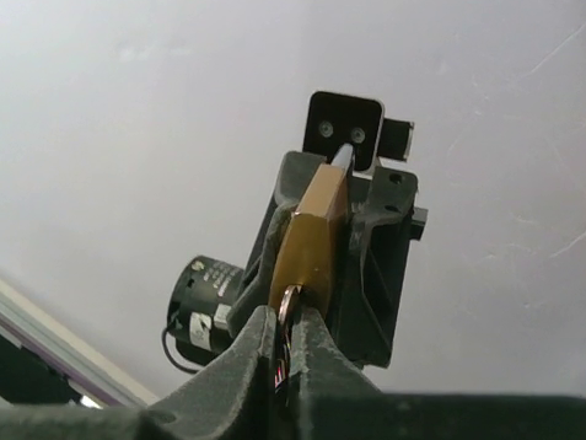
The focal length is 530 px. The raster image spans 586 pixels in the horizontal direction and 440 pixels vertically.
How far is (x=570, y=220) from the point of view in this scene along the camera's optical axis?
647 millimetres

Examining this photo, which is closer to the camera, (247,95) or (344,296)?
(344,296)

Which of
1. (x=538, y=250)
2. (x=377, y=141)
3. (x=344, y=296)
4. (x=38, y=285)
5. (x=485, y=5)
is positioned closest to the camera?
(x=344, y=296)

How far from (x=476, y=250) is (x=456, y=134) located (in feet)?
0.484

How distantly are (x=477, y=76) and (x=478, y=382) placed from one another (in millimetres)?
396

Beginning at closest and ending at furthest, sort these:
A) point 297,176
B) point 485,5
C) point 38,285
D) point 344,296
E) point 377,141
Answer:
point 344,296
point 297,176
point 377,141
point 485,5
point 38,285

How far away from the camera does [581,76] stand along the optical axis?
0.613 meters

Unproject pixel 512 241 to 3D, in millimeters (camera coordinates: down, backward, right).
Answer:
(27, -660, 278)

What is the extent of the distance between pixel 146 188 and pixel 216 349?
42.3 cm

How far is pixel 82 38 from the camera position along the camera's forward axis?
676mm

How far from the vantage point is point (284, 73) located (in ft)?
2.141

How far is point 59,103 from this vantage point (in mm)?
696

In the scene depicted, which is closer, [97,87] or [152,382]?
[97,87]

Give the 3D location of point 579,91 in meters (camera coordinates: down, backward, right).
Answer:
(-0.150, -0.616, 0.335)

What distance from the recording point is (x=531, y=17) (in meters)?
0.607

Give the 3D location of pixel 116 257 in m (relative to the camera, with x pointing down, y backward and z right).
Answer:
(0.052, -0.730, -0.239)

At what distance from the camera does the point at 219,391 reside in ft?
0.274

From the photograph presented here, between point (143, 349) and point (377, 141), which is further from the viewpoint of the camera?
point (143, 349)

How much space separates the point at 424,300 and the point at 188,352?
16.66 inches

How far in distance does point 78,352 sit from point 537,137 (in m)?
0.669

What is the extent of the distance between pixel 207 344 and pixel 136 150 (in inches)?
16.95

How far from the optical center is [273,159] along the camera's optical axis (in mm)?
676

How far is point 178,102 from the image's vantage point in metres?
0.676
